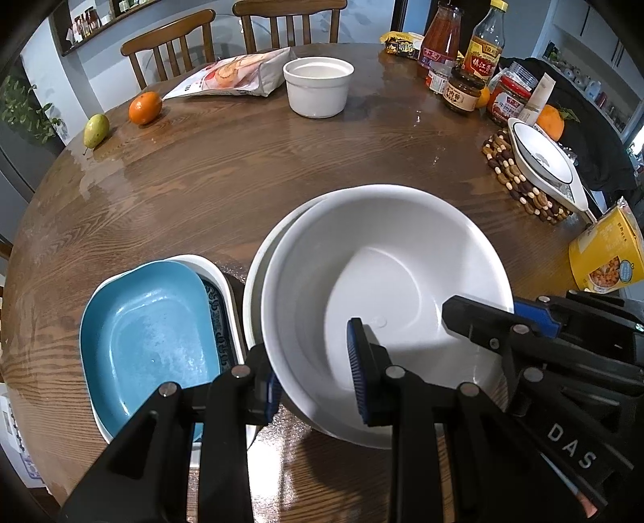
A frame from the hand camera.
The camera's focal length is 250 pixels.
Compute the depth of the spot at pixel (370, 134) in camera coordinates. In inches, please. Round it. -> 10 in.
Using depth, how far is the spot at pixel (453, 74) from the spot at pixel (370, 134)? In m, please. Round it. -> 0.20 m.
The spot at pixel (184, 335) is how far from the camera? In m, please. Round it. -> 0.15 m.
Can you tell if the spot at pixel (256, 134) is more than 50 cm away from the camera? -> No.
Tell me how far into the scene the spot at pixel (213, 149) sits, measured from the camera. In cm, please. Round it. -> 25 cm.
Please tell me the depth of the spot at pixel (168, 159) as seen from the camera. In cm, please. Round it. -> 24 cm.
